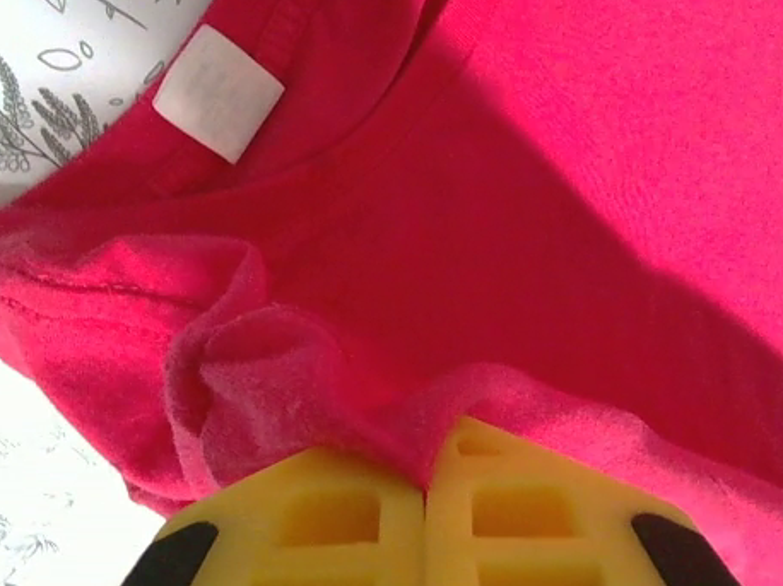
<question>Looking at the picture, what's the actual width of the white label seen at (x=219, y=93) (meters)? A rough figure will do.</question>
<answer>I'd estimate 0.03 meters.</answer>
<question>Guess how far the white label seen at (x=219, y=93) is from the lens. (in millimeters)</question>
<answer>Estimated at 170 millimeters.</answer>
